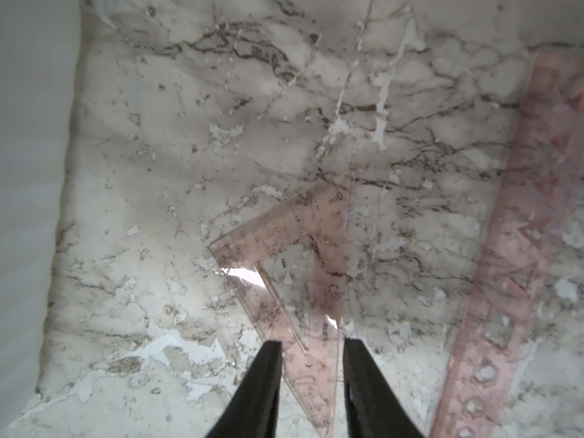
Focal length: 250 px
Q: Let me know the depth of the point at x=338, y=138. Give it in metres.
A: The point at x=338, y=138 sits 0.099 m from the camera.
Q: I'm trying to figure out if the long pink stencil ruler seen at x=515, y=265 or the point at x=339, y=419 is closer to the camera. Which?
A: Out of the long pink stencil ruler seen at x=515, y=265 and the point at x=339, y=419, closest to the camera is the long pink stencil ruler seen at x=515, y=265.
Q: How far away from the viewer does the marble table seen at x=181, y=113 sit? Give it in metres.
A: The camera sees the marble table seen at x=181, y=113 at a depth of 0.103 m.
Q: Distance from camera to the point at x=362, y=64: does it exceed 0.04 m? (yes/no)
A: Yes
